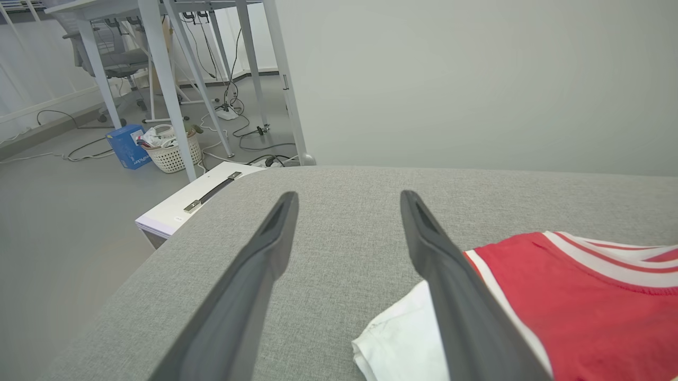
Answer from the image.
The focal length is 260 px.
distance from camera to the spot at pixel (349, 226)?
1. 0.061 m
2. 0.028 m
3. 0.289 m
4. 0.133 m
3

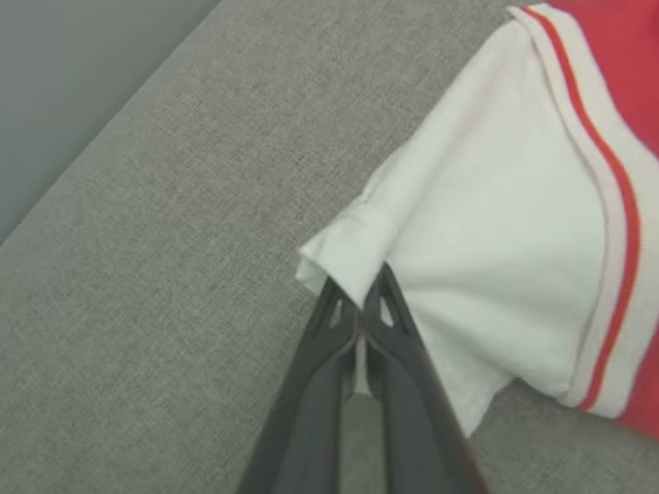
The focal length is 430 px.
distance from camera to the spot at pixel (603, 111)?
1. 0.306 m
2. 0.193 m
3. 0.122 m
3

